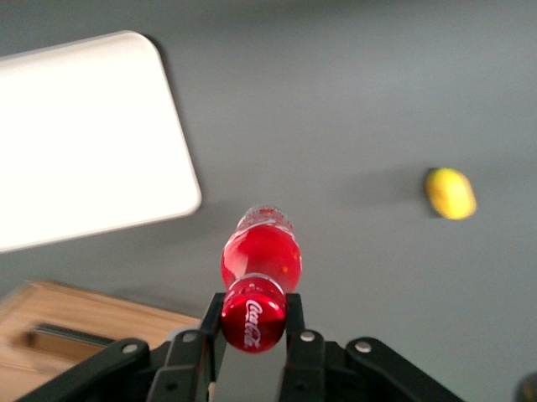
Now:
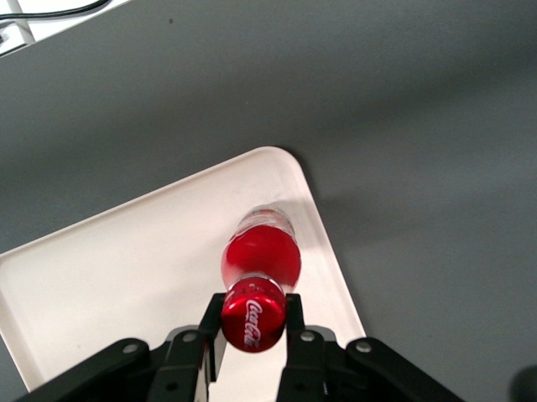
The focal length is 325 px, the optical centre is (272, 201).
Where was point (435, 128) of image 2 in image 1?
[258, 45]
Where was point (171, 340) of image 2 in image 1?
on the gripper
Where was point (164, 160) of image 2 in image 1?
[54, 28]
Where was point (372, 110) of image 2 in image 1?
[215, 21]
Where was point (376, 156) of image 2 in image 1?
[215, 57]
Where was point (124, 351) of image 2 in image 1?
on the gripper
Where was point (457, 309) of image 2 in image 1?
[260, 176]
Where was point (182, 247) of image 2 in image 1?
[68, 101]
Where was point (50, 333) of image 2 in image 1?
out of view
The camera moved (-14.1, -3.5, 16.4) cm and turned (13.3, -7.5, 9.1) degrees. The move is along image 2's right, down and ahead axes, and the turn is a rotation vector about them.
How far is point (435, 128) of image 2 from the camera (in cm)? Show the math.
In image 1: (258, 45)
Lens distortion: small
Corrected for the turn = (258, 45) rotated by (-13.3, 7.5, -9.1) degrees = (283, 130)
Disparity in x = 283 - 435 = -152 px
Pixels from centre = 283 - 272 = 11 px
Depth = (focal length * move right - pixels from centre * move ahead) / disparity = (325 * (-14.1) - 11 * 16.4) / (-152) = (-4582.5 - 180.4) / (-152) = -4762.9 / (-152) = 31.3 cm
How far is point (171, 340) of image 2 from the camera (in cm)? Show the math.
In image 1: it moves with the camera, so can't triangulate
Estimated depth ≈ 11.0 cm
